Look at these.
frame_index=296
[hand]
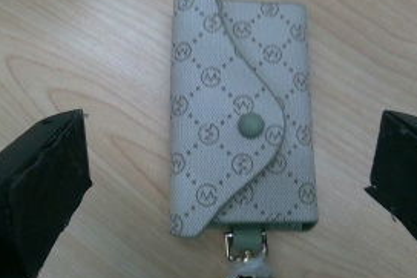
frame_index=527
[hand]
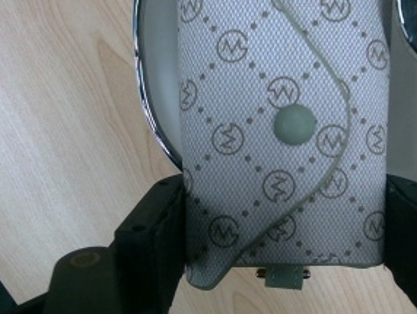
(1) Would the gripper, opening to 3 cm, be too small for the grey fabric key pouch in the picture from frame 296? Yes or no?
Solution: Yes.
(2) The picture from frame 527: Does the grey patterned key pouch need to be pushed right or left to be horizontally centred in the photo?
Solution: Left.
